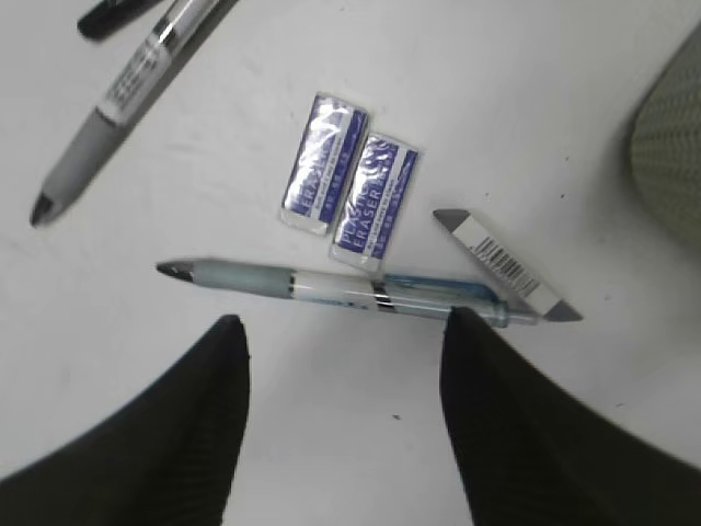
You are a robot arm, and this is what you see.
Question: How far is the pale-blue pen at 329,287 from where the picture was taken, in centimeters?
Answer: 20.6 cm

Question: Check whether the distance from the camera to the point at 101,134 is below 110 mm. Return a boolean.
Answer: False

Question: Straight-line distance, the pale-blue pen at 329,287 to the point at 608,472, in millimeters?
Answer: 148 mm

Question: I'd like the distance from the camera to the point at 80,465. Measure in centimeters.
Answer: 6.6 cm

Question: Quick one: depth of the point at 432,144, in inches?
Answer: 7.6 in

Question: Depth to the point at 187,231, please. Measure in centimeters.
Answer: 21.0 cm

